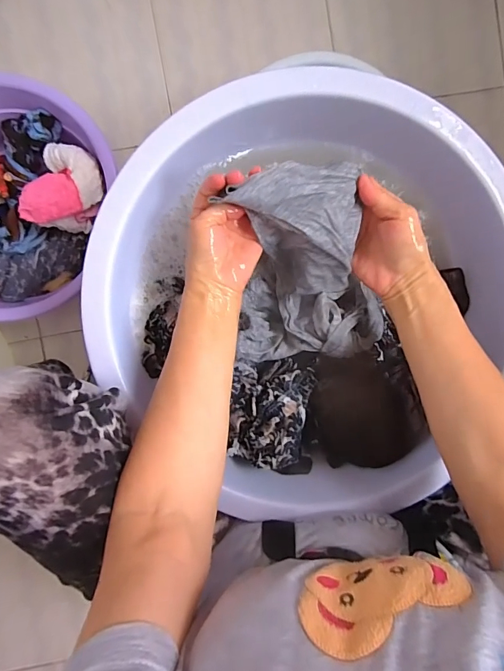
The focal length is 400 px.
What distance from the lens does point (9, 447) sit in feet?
0.862

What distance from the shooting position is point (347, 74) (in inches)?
14.35

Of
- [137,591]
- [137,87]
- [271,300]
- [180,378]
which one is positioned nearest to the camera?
[137,591]

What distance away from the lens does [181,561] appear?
0.279m

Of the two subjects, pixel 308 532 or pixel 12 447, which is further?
pixel 308 532

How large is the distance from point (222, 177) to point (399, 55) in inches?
24.77

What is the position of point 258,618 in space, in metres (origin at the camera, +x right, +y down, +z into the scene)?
(0.004, 0.155, 0.225)

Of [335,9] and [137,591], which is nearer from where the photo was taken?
[137,591]

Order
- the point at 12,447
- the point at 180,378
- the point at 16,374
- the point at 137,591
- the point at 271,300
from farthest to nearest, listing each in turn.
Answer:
1. the point at 271,300
2. the point at 180,378
3. the point at 16,374
4. the point at 12,447
5. the point at 137,591

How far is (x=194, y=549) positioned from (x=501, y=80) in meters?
0.900

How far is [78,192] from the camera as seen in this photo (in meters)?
0.560

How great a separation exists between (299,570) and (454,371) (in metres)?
0.193

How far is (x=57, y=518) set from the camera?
0.937 ft

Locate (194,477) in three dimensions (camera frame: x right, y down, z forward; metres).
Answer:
(-0.044, 0.108, 0.311)

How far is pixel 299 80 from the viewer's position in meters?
0.362

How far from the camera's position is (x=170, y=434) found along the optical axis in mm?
311

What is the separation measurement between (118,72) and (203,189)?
48.1 cm

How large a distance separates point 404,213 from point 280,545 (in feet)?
1.008

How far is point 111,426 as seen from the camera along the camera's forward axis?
0.335m

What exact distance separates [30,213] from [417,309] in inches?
20.48

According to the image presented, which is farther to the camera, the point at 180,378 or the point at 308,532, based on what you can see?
the point at 308,532

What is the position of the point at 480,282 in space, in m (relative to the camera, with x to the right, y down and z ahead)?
(0.247, -0.058, 0.435)

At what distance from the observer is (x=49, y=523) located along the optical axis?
11.22 inches
